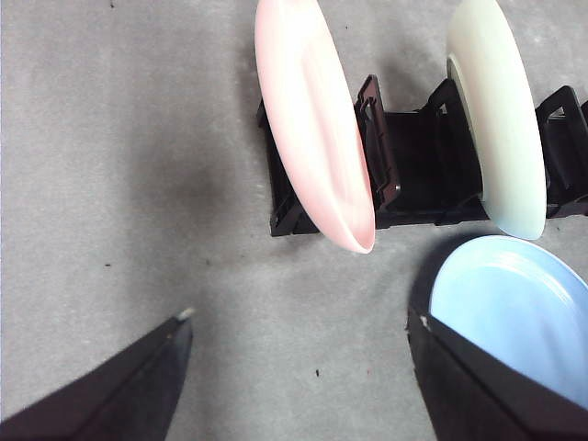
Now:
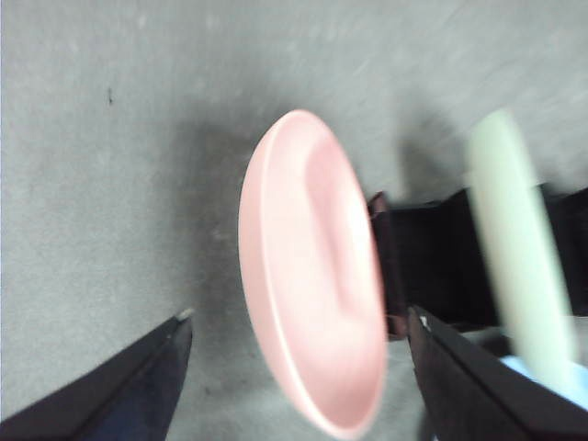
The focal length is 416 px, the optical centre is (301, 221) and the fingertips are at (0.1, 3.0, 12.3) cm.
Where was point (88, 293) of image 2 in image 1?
[90, 170]
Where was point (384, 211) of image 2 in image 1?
[375, 98]
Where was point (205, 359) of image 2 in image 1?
[205, 235]
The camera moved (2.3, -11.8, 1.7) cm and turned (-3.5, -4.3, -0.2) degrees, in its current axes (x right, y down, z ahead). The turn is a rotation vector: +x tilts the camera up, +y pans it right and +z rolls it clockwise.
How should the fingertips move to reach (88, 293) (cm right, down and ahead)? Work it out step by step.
Match in image 1: (90, 170)
Lens distortion: small
Corrected for the turn = (90, 170) rotated by (3.5, 4.3, 0.2) degrees = (126, 146)
Shift in y = 146 − 293 = -147 px
Pixels from centre = 146 − 221 = -75 px
Depth = (focal length × move down − pixels from centre × move ahead) ÷ shift = (416 × (-11.8) − (-75) × 1.7) ÷ (-147) = (-4908.8 − (-127.5)) ÷ (-147) = -4781.3 ÷ (-147) = 32.5 cm
Right of the camera = (x − centre x) × depth ÷ focal length = (88 − 301) × 32.5 ÷ 416 = -16.6 cm
Down from the camera = (y − centre y) × depth ÷ focal length = (293 − 221) × 32.5 ÷ 416 = 5.6 cm
From the fingertips = (right, down, depth) − fingertips = (-16.6, 5.6, 32.5) − (0.1, 3.0, 12.3) = (-16.7, 2.6, 20.2) cm
Between the fingers? no
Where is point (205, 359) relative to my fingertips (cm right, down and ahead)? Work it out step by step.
Match in image 1: (205, 235)
Lens distortion: small
Corrected for the turn = (205, 235) rotated by (3.5, 4.3, 0.2) degrees = (237, 209)
Shift in y = 209 − 359 = -150 px
Pixels from centre = 209 − 221 = -12 px
Depth = (focal length × move down − pixels from centre × move ahead) ÷ shift = (416 × (-11.8) − (-12) × 1.7) ÷ (-150) = (-4908.8 − (-20.4)) ÷ (-150) = -4888.4 ÷ (-150) = 32.6 cm
Right of the camera = (x − centre x) × depth ÷ focal length = (205 − 301) × 32.6 ÷ 416 = -7.5 cm
Down from the camera = (y − centre y) × depth ÷ focal length = (359 − 221) × 32.6 ÷ 416 = 10.8 cm
From the fingertips = (right, down, depth) − fingertips = (-7.5, 10.8, 32.6) − (0.1, 3.0, 12.3) = (-7.6, 7.8, 20.3) cm
Between the fingers? no
